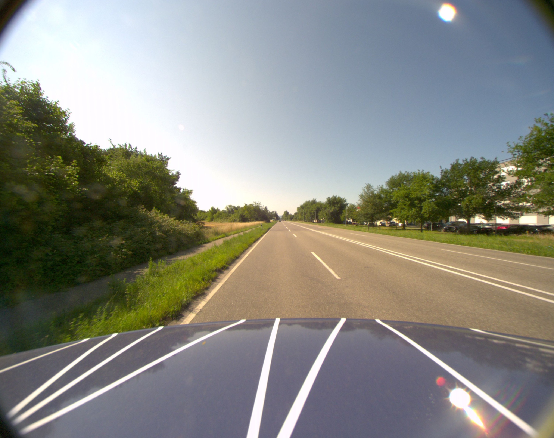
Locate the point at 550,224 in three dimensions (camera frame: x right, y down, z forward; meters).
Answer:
(42.41, 0.49, 30.32)

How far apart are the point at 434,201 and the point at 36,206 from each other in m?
37.6

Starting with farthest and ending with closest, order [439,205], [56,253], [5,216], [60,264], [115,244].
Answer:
[439,205], [115,244], [56,253], [60,264], [5,216]

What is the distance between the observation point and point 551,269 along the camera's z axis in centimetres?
679

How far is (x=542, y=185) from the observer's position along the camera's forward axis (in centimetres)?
1303

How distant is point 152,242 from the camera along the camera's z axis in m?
8.98

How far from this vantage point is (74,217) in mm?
10491

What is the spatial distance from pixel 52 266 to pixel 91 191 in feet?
22.7

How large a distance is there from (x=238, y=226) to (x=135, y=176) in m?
14.8

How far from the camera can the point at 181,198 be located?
1365 inches

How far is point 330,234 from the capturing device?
69.4 ft

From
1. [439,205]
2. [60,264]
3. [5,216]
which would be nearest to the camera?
[5,216]

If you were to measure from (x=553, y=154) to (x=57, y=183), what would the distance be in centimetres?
2776

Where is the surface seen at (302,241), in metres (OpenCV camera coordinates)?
(1.82, 1.50, 14.37)

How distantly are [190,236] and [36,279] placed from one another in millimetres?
7980

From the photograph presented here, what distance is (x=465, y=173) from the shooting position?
2558 centimetres

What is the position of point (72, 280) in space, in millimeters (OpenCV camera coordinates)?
(-5567, 1591, 5265)

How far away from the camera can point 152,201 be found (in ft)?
60.1

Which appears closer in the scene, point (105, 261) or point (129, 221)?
point (105, 261)

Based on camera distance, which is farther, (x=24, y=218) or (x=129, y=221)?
(x=129, y=221)

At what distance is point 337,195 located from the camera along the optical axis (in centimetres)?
7117

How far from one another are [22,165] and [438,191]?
36100 millimetres

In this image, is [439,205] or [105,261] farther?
[439,205]
